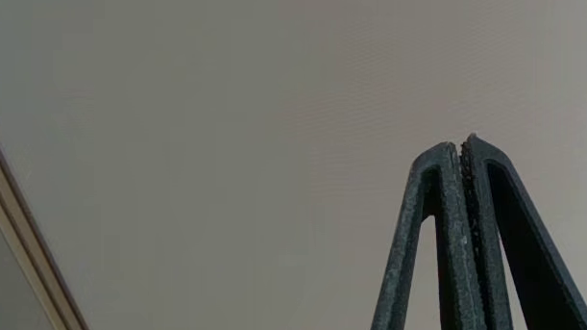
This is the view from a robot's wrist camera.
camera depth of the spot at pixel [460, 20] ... 46 cm
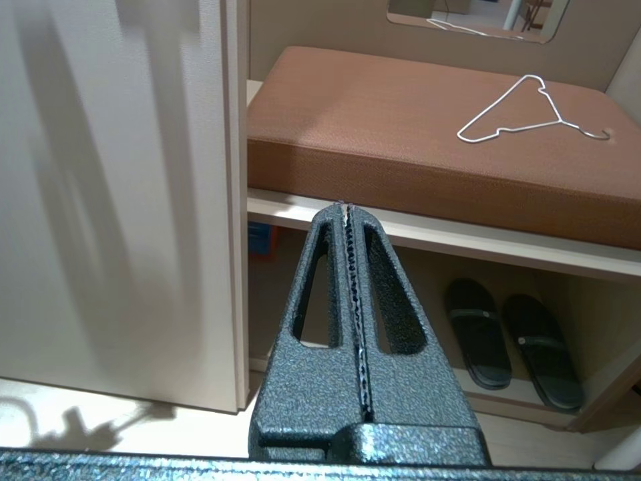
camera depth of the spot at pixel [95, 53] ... 41 cm
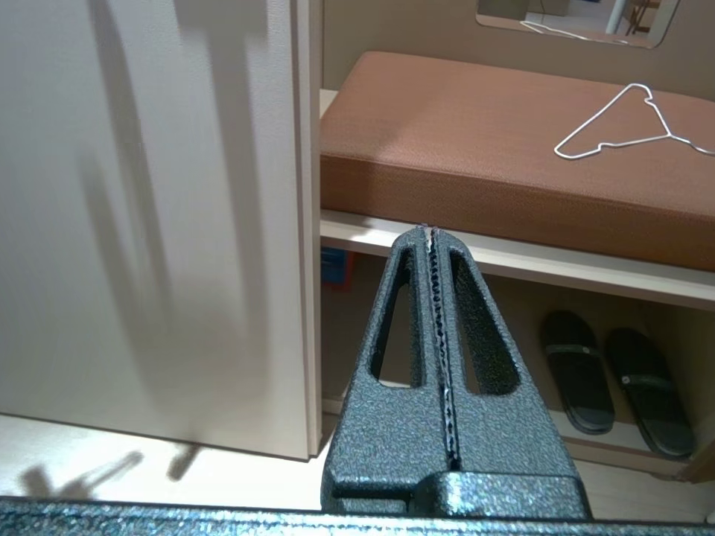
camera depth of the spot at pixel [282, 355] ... 64 cm
